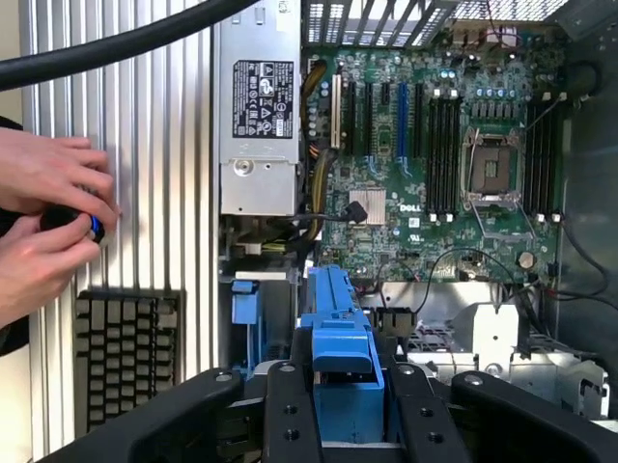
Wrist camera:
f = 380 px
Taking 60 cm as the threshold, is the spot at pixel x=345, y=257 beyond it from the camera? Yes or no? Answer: no
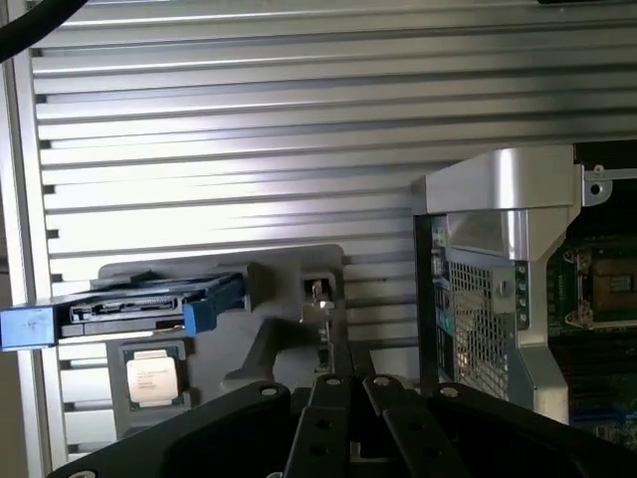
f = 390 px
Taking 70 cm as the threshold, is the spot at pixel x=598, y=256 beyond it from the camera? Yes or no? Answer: no
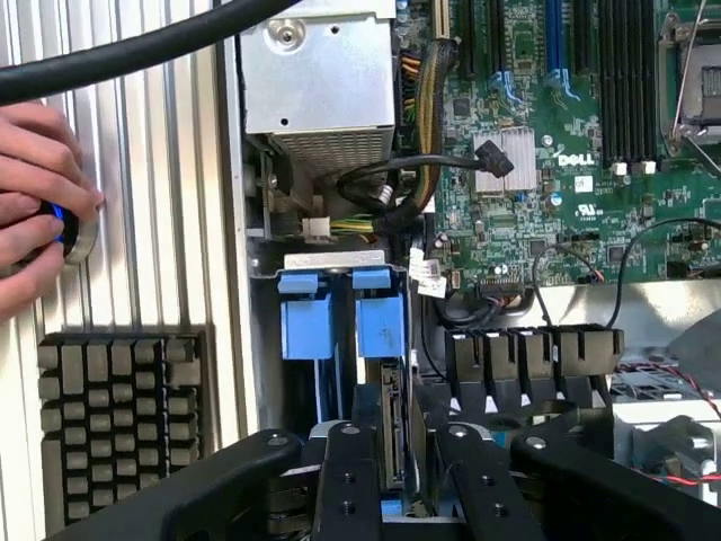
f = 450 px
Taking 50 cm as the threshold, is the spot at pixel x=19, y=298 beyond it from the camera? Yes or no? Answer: no
